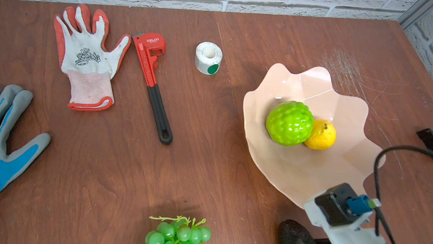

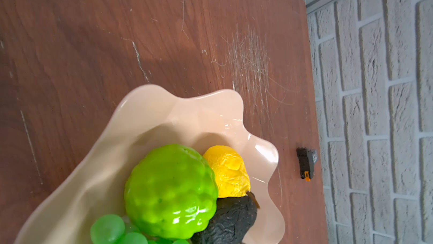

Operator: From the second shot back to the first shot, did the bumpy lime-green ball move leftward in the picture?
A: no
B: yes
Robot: A
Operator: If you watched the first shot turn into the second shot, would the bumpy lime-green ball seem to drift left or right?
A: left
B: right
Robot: A
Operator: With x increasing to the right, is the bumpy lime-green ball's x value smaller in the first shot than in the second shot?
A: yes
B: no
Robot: B
